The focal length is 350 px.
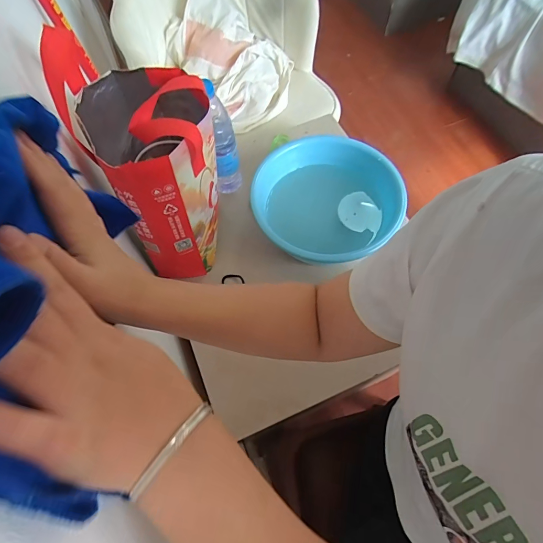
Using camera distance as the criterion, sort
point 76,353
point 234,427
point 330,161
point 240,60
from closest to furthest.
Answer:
point 76,353
point 234,427
point 330,161
point 240,60

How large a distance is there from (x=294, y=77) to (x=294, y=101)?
6.6cm

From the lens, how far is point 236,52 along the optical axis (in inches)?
36.78

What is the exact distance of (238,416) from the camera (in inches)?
20.71

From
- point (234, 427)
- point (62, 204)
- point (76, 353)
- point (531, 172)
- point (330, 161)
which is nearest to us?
point (76, 353)

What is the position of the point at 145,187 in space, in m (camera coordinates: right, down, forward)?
(-0.148, -0.098, 0.417)

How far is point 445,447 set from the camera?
27.7 centimetres

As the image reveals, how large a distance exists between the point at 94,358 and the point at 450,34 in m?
1.911

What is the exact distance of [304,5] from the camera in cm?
86.1

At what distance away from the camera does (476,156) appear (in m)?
1.428

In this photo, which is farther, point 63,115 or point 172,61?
point 172,61

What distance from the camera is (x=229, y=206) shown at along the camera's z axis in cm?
71.5

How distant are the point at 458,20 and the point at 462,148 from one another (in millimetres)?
550

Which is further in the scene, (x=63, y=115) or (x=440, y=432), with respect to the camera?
(x=63, y=115)

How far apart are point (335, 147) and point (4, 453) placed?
0.627 metres

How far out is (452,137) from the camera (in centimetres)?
150.2

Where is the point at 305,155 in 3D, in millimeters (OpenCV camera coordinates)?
(63, -211, 649)

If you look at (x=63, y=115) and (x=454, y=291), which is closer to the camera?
(x=454, y=291)

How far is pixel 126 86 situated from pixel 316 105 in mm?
674

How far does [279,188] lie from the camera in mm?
649

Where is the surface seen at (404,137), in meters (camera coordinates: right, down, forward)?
(0.590, -0.595, 1.576)

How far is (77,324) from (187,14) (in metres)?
0.961

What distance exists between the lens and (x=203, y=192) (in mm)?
497
